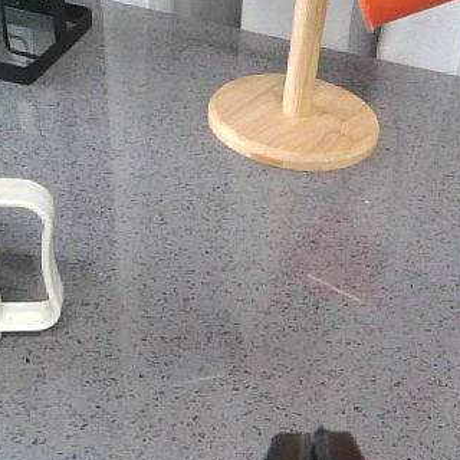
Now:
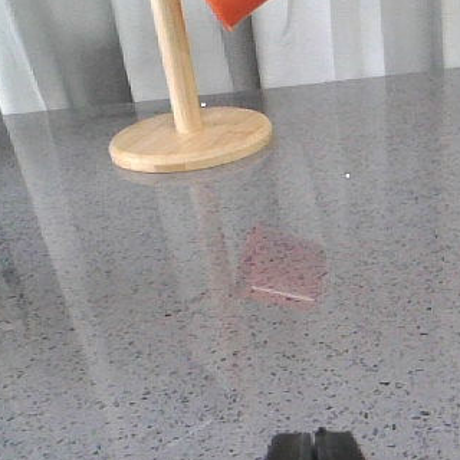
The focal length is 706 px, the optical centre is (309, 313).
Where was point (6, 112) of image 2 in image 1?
out of view
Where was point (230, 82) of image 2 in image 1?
[347, 41]
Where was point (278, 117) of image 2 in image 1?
[385, 111]
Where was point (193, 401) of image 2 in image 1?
out of view
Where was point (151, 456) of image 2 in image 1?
out of view
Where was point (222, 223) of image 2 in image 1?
[306, 265]
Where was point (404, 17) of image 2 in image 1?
out of view
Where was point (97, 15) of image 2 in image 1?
out of view
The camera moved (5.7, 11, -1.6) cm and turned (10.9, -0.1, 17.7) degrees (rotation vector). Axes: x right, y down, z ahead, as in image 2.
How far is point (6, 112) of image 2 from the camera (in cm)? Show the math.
Same point in image 1: out of view, so can't triangulate
Depth by eye ≈ 73.9 cm
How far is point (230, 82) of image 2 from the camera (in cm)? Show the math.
Same point in image 1: (347, 41)
Lens distortion: small
With the camera's turn undone = (347, 41) rotated by (-10.9, 0.1, -17.7) degrees = (286, 185)
Disparity in y = 185 − 82 = 103 px
Pixels from centre = 185 − 313 = -128 px
Depth = (focal length × move down − pixels from centre × move ahead) / disparity = (706 × 11 − (-128) × (-1.6)) / 103 = (7766 − 204.8) / 103 = 7561.2 / 103 = 73.4 cm
